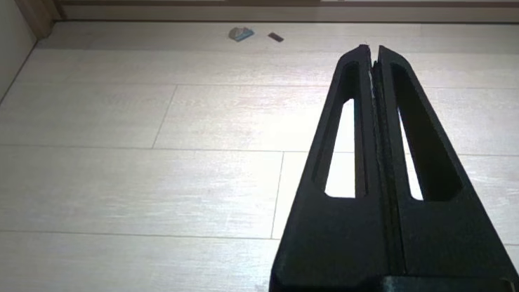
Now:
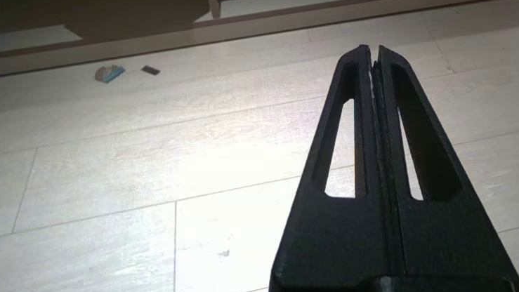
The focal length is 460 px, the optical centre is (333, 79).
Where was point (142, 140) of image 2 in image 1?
[262, 95]
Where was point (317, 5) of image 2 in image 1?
[435, 3]
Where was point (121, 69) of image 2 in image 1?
[251, 31]
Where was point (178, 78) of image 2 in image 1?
[299, 48]
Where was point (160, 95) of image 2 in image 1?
[281, 60]
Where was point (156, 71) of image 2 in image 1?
[281, 39]
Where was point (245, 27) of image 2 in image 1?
[365, 13]
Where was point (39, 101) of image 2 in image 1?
[183, 47]
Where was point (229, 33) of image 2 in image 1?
[349, 16]
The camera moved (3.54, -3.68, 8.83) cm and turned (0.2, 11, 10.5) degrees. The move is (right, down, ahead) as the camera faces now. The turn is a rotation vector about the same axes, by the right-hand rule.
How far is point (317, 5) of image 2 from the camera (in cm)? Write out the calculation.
Match in image 1: (435, 3)
Lens distortion: small
With the camera's turn undone = (435, 3) rotated by (-0.2, -11, -10.5) degrees = (331, -3)
Shift in x = 331 − 317 = 14 px
Pixels from centre = 331 − 333 = -2 px
Depth = (focal length × move right − pixels from centre × move ahead) ÷ shift = (460 × 3.54 − (-2) × 8.83) ÷ 14 = (1628.4 − (-17.66)) ÷ 14 = 1646.06 ÷ 14 = 117.6 cm
